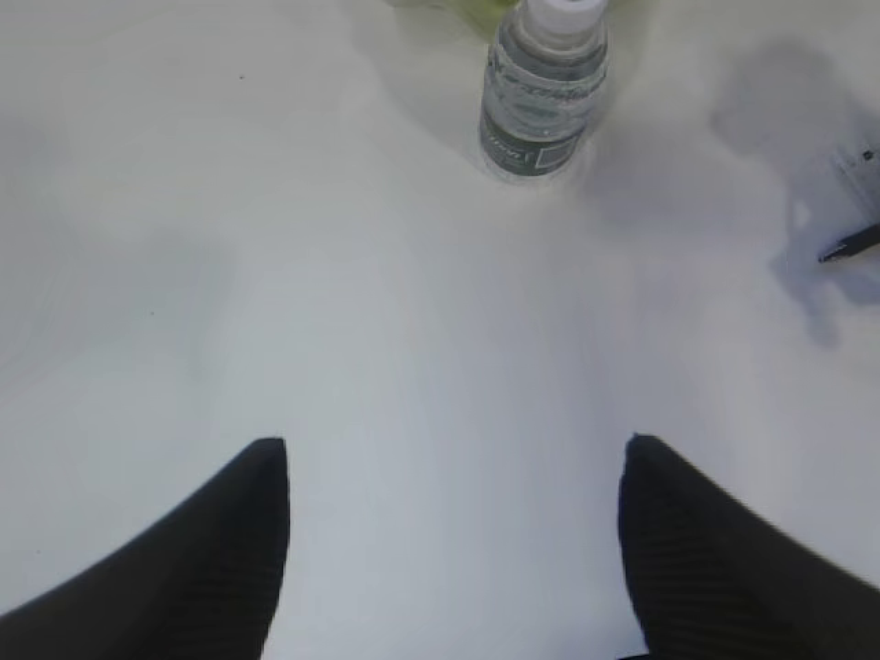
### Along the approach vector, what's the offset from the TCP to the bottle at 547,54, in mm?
roughly 211 millimeters

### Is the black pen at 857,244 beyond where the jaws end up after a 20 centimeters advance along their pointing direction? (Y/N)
Y

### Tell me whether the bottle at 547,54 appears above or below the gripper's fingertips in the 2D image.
above

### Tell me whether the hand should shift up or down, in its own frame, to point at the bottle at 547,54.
up

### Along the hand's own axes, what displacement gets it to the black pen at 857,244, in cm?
right 24.9 centimeters / down 4.0 centimeters / forward 30.3 centimeters

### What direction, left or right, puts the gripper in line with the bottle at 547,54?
right

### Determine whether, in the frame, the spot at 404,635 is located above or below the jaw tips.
below

